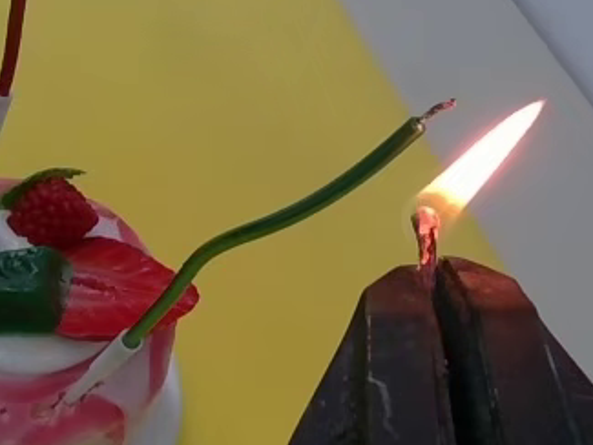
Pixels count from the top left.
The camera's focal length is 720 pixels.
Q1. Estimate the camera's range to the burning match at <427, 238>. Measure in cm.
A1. ~11.0 centimeters

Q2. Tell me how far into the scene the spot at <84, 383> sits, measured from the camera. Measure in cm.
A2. ~16.7 centimeters

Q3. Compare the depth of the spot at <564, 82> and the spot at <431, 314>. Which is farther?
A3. The spot at <564, 82>

